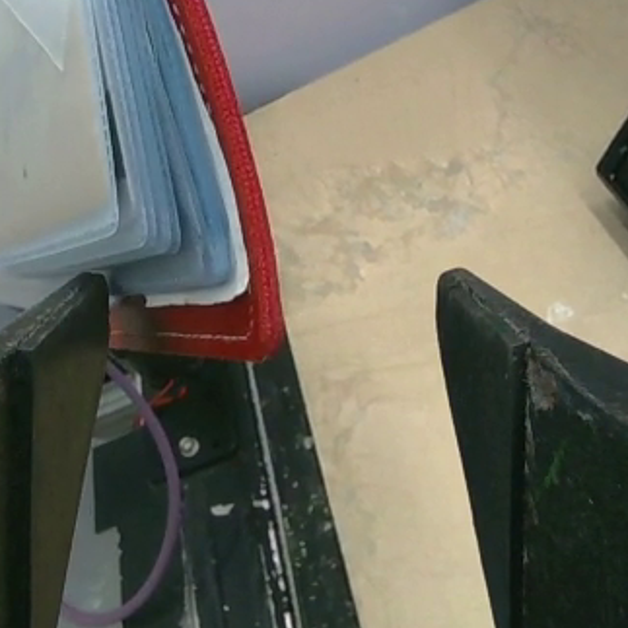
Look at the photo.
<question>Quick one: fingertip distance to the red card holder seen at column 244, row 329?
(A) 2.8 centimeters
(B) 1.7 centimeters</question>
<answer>A</answer>
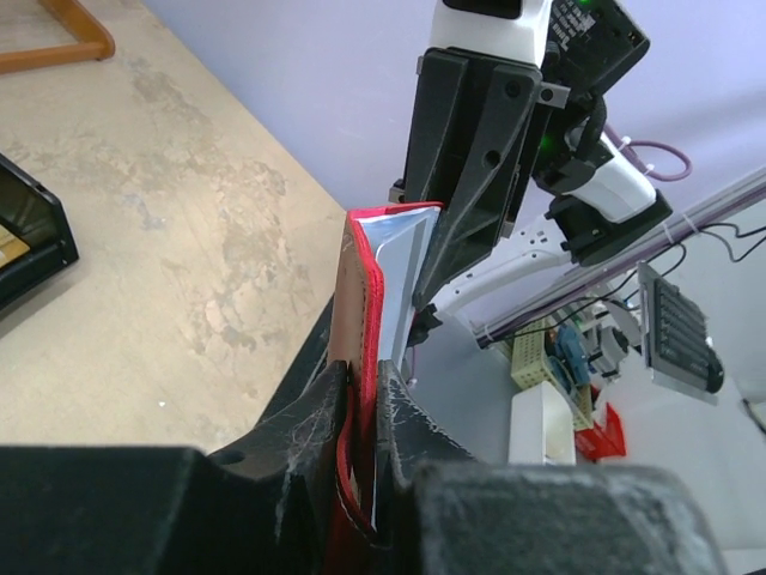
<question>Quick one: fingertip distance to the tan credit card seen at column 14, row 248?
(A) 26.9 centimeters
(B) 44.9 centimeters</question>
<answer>B</answer>
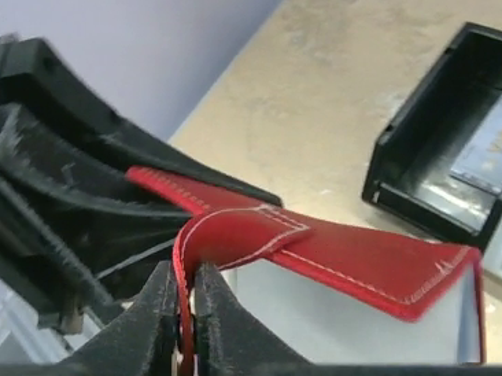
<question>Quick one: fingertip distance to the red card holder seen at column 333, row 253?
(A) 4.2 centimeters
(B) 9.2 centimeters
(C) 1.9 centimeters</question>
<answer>A</answer>
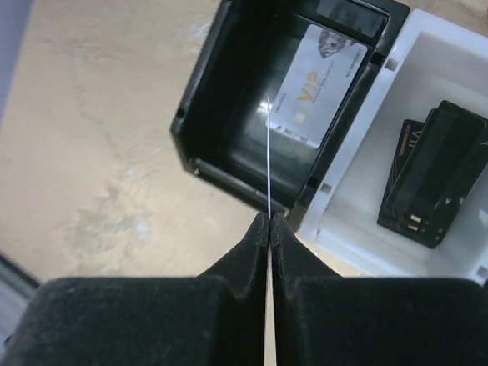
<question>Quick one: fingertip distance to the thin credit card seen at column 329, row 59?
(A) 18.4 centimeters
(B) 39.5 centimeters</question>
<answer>A</answer>
